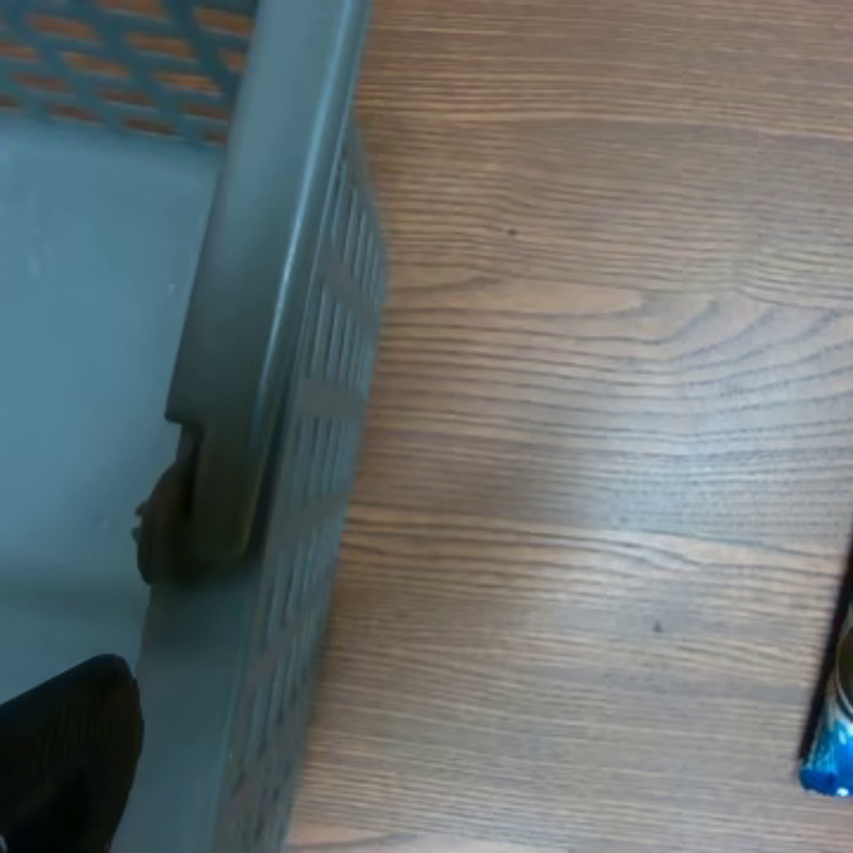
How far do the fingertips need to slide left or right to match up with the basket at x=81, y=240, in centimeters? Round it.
22 centimeters to the left

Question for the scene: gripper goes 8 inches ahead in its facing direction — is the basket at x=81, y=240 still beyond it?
yes

